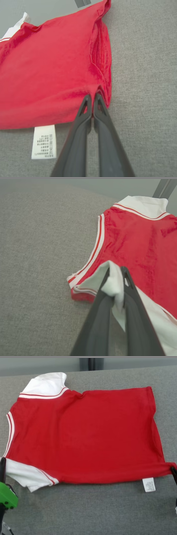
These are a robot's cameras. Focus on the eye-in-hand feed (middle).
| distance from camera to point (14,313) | 7.1 inches |
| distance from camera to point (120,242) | 9.3 inches |
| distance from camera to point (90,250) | 9.1 inches |
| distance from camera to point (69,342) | 6.6 inches |
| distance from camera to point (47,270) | 8.3 inches |
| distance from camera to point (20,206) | 11.3 inches |
